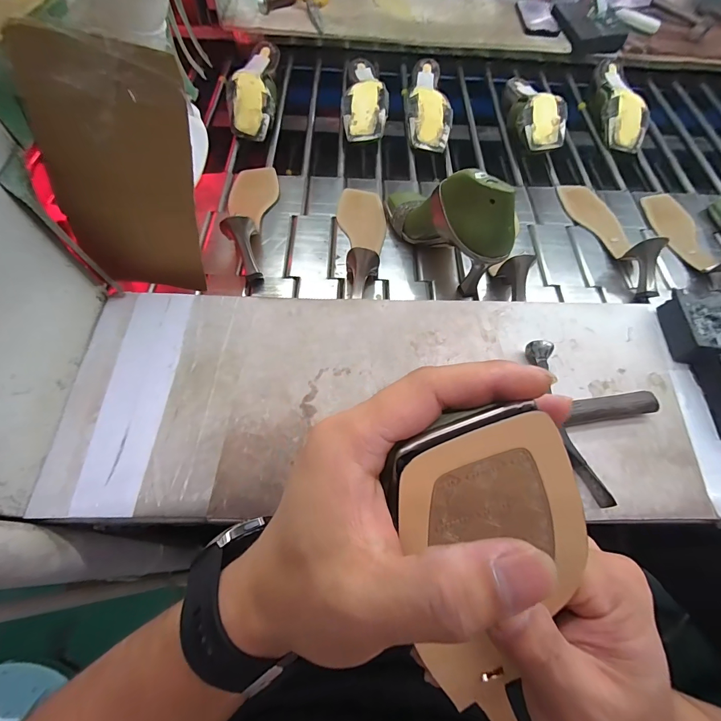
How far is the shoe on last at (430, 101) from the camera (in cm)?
70.2
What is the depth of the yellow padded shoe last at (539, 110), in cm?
70.2
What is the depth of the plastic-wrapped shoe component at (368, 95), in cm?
68.8
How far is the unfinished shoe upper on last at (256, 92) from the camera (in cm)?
68.9
